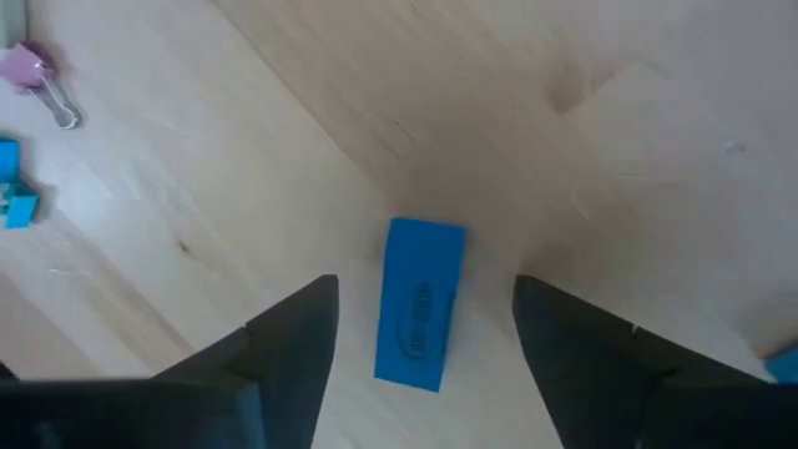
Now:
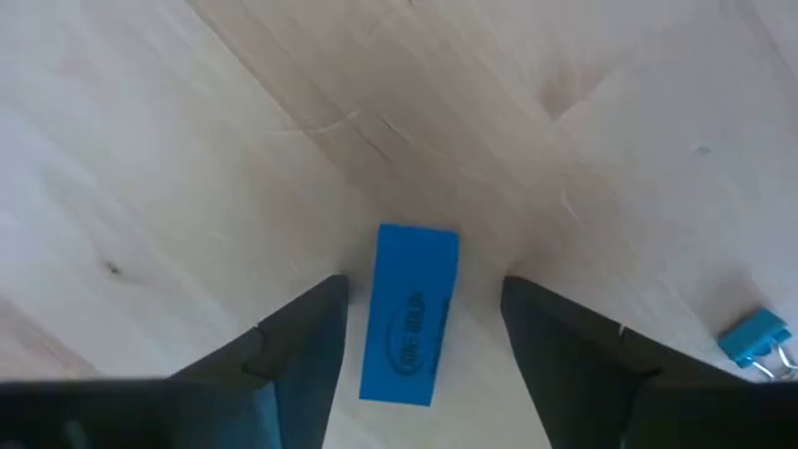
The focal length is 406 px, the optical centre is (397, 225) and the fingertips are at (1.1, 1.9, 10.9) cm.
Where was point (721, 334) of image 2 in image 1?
[769, 356]
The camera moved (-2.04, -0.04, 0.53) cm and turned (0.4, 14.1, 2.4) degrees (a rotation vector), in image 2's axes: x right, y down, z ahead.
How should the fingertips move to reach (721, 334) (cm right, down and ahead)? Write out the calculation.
Same point in image 1: (769, 356)
Lens distortion: small
With the camera's turn undone = (769, 356) rotated by (-0.4, -14.1, -2.4) degrees = (621, 326)
Disparity in x = 621 - 721 = -100 px
Pixels from centre = 621 - 397 = 224 px
Depth = (focal length × move right - pixels from centre × move ahead) / disparity = (406 × (-2.04) - 224 × 0.53) / (-100) = (-828.24 - 118.72) / (-100) = -946.96 / (-100) = 9.5 cm
Right of the camera ≈ 7.7 cm
Down from the camera ≈ 2.6 cm
From the fingertips = (right, down, depth) - fingertips = (7.7, 2.6, 9.5) - (1.1, 1.9, 10.9) = (6.6, 0.7, -1.4) cm
Between the fingers? no
